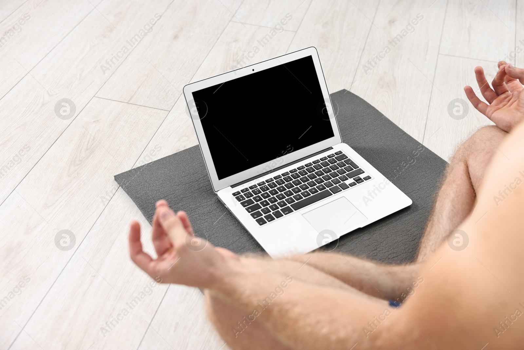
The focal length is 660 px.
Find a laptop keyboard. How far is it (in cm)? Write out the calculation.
Position in the image: (301, 187)
Edge pixels: (244, 207), (358, 166)
Apparent size = √((358 - 244)² + (207 - 166)²) = 121 px
Real size ≈ 23.6 cm
Depth = focal length · real size / apparent size = 660 · 23.6 / 121 = 128.7 cm
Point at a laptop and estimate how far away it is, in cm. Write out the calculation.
Position in the image: (285, 155)
Edge pixels: (218, 75), (348, 231)
Apparent size = √((348 - 218)² + (231 - 75)²) = 203 px
Real size ≈ 39.5 cm
Depth = focal length · real size / apparent size = 660 · 39.5 / 203 = 128.4 cm
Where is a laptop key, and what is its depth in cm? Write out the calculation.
Position in the image: (311, 199)
Edge pixels: (292, 207), (330, 192)
Apparent size = √((330 - 292)² + (207 - 192)²) = 41 px
Real size ≈ 7.9 cm
Depth = focal length · real size / apparent size = 660 · 7.9 / 41 = 127.2 cm
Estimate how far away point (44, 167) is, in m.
1.491
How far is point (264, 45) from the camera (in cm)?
197.9
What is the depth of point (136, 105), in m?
1.699
